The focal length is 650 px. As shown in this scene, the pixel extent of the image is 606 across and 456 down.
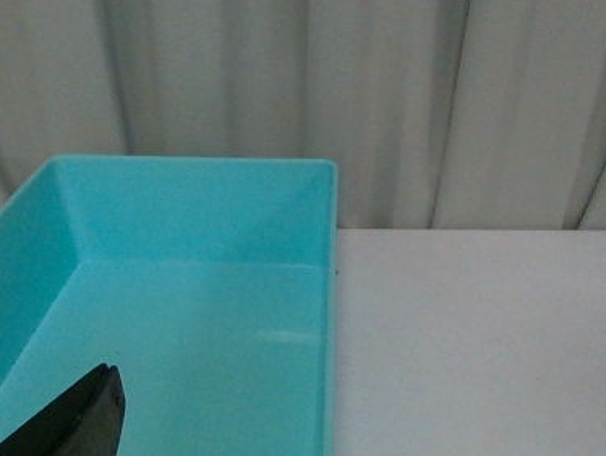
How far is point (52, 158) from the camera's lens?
533mm

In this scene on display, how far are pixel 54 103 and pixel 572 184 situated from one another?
47.6 centimetres

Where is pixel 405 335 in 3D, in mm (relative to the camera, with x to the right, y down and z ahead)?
(81, 84, 506)

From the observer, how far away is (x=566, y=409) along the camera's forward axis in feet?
1.439

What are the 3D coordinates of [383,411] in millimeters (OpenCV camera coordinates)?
(54, 124, 435)

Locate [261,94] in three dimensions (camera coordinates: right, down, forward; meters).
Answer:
(-0.036, -0.116, 0.570)

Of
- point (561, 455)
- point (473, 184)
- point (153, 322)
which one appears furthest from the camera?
point (473, 184)

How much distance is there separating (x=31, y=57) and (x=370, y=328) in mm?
354

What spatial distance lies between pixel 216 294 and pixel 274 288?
5.0cm

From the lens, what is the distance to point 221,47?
0.535m

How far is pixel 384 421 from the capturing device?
0.428m

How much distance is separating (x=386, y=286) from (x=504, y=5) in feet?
0.812

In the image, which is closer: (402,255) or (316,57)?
(316,57)

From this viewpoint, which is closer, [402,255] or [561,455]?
[561,455]

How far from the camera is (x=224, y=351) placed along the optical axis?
1.591 feet

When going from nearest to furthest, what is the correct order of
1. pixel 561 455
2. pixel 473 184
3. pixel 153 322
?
pixel 561 455, pixel 153 322, pixel 473 184

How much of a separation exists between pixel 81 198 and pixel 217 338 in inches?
6.86

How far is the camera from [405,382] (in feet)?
1.512

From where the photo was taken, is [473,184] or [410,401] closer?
[410,401]

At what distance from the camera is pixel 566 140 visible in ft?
1.895

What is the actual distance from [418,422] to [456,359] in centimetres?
7.4

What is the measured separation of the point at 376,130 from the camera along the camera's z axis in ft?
1.928

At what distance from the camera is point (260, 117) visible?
58.1cm
